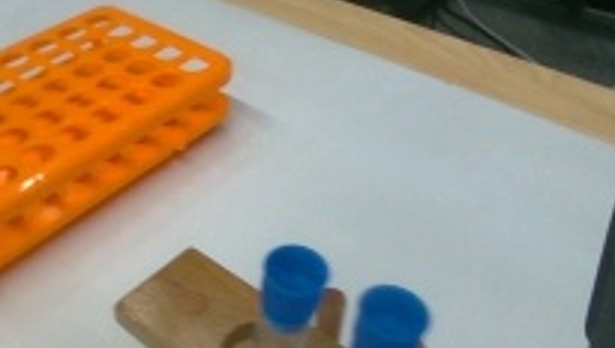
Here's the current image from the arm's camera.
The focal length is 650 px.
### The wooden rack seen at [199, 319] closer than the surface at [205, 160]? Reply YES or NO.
YES

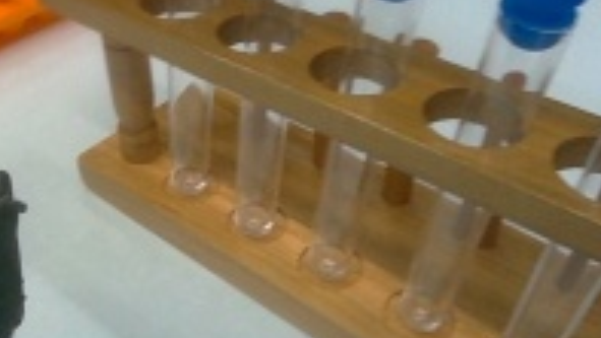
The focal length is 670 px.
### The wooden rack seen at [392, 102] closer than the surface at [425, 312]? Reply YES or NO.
YES

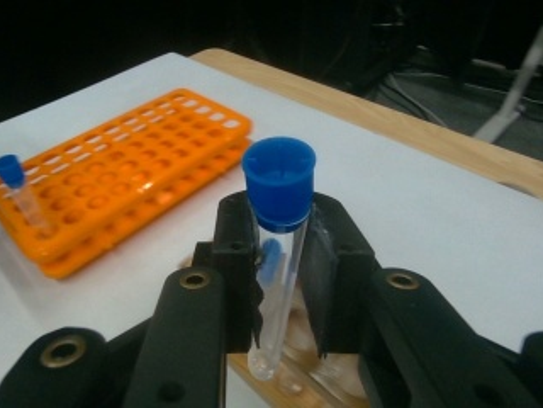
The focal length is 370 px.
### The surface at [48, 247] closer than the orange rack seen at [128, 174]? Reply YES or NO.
YES

